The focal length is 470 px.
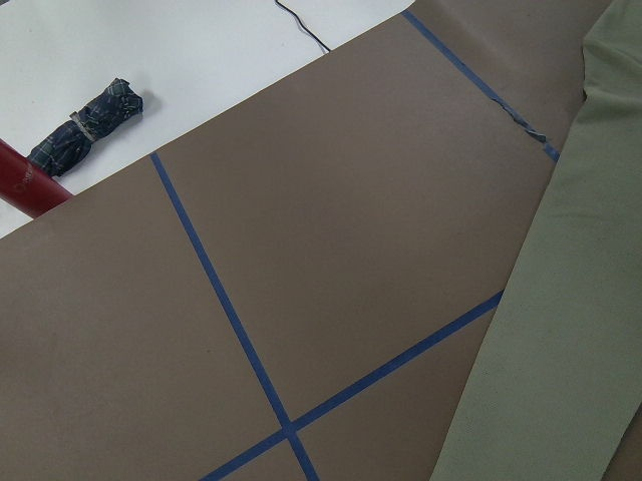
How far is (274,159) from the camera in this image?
58.5cm

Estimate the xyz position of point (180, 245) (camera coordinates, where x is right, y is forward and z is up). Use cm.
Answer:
(-16.9, 55.8, -0.2)

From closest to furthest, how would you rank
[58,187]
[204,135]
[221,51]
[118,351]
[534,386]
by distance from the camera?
[534,386]
[118,351]
[204,135]
[58,187]
[221,51]

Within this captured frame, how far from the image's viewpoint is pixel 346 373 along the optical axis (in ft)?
1.530

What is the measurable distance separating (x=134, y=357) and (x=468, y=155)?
1.442ft

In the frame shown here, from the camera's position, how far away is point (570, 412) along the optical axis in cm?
41.9

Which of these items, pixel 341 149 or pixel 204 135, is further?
pixel 204 135

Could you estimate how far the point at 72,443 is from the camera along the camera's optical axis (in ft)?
1.586

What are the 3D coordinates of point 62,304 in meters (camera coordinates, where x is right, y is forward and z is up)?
(-0.306, 0.551, -0.072)

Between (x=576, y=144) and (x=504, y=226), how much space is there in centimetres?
13.3

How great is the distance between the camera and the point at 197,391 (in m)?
0.484

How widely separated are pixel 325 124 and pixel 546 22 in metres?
0.316

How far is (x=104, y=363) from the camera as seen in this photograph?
0.513 metres

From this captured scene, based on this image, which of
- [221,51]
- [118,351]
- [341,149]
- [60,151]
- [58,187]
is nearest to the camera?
[118,351]

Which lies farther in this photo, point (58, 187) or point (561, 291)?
point (58, 187)

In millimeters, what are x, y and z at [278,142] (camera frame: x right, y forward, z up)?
(-55, 595, 128)

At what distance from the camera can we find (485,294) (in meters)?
0.476

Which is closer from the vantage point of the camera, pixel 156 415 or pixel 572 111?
pixel 156 415

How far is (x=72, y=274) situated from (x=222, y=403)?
25.4 centimetres

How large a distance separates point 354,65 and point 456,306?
1.150 feet

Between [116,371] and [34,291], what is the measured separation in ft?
0.528

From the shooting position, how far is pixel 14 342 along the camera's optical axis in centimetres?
54.2

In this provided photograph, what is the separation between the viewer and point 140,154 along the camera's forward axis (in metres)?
0.763
